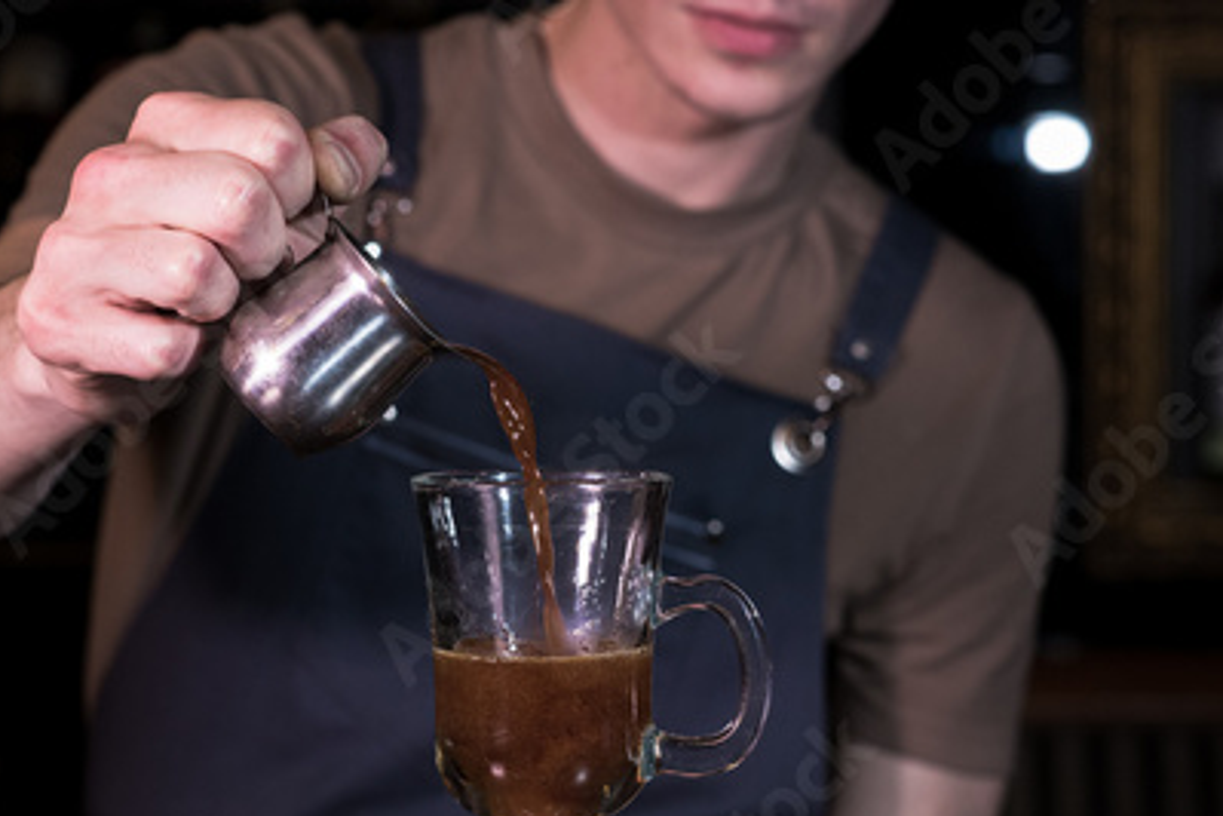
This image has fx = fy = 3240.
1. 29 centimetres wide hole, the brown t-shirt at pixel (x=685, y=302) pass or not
No
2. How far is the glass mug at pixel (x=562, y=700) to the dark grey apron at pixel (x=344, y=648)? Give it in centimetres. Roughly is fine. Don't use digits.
Thirty centimetres
